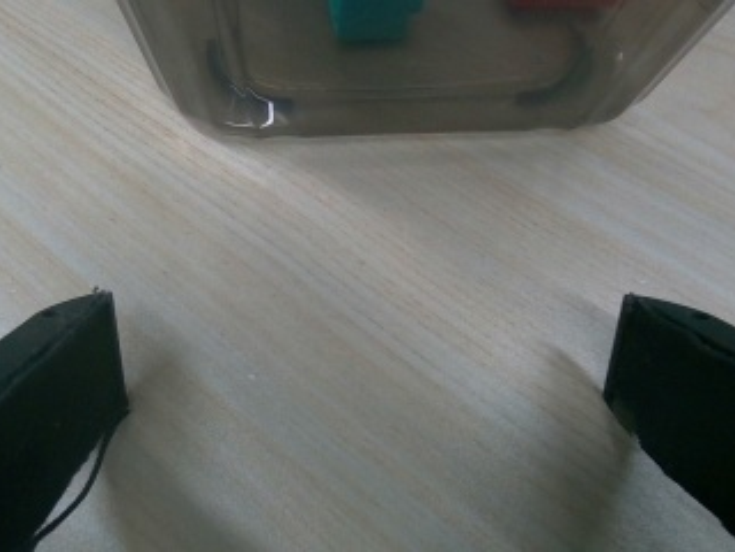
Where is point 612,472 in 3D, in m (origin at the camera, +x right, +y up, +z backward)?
(0.045, -0.037, -0.097)

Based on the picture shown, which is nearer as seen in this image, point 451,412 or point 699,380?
point 699,380

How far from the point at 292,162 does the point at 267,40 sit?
1.63 inches

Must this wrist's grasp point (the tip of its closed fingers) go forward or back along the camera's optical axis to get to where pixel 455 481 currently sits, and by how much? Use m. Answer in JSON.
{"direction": "back", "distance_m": 0.019}

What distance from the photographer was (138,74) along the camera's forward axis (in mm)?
132

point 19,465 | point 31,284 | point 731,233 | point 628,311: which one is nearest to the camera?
point 19,465

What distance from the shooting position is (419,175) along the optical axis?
0.406 feet

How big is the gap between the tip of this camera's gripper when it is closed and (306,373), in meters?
0.021

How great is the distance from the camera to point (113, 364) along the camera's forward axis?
0.256 feet

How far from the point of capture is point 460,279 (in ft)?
0.368

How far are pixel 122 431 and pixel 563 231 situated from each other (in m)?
0.104

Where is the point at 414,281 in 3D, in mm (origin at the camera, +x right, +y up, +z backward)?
(10, -1, -111)

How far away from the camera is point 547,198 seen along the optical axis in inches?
4.87

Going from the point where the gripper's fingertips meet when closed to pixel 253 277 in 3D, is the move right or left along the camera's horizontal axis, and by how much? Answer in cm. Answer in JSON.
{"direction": "left", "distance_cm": 2.3}

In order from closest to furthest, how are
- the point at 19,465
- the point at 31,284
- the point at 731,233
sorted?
the point at 19,465 < the point at 31,284 < the point at 731,233

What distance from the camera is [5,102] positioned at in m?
0.125

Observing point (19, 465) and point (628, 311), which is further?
point (628, 311)

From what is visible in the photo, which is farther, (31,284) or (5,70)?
(5,70)

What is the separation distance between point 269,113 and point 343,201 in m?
0.031

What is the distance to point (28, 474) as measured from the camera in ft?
0.195

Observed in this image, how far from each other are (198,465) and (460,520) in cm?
4.9

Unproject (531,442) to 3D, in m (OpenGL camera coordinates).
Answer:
(0.031, -0.032, -0.098)

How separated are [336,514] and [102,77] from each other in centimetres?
12.6

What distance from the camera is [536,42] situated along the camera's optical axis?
0.146 metres

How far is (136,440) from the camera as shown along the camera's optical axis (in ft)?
0.300

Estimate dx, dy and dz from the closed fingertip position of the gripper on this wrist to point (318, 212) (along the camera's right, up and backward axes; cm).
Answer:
(-0.9, 2.1, -0.4)

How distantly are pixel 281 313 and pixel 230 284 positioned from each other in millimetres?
13
